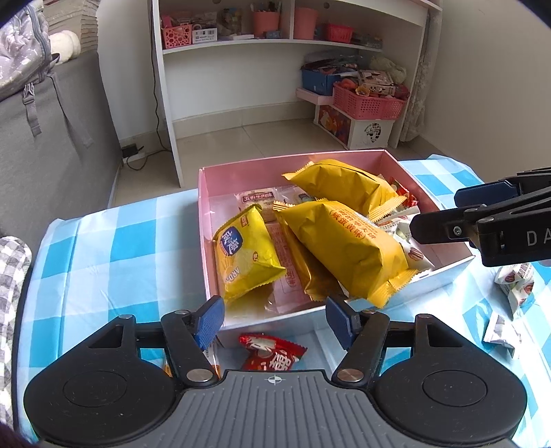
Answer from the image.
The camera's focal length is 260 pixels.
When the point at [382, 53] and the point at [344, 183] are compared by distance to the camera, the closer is the point at [344, 183].
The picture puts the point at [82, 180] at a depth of 49.3 centimeters.
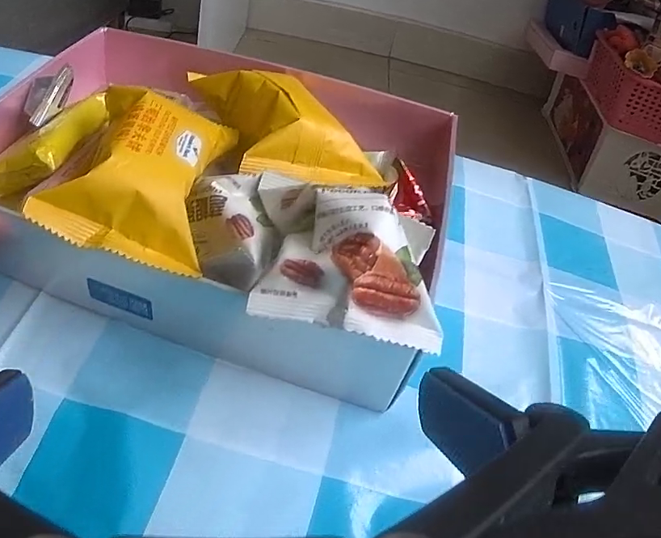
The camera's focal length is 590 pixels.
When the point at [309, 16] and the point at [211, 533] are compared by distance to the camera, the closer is the point at [211, 533].
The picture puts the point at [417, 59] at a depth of 128.2 centimeters.
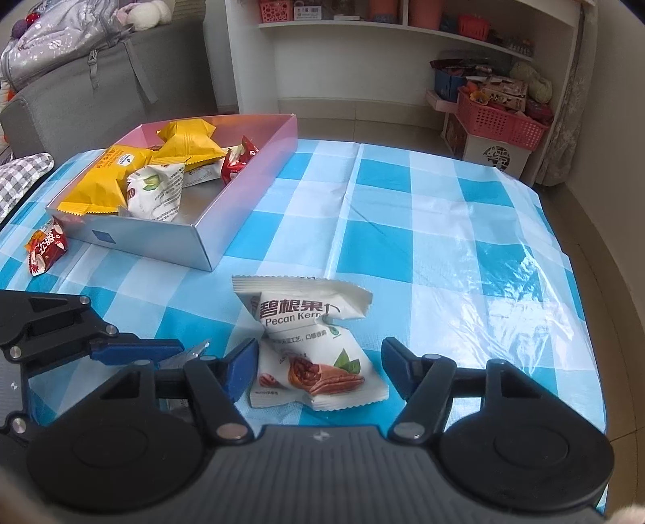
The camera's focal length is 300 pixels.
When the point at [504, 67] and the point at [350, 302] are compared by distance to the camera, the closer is the point at [350, 302].
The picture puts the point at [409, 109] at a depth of 107.1 centimeters.
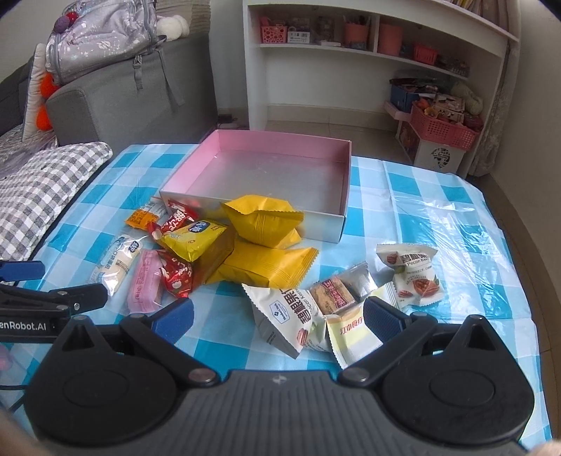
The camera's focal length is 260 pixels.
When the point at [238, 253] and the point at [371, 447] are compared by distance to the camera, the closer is the point at [371, 447].
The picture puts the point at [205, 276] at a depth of 26.8 centimeters.
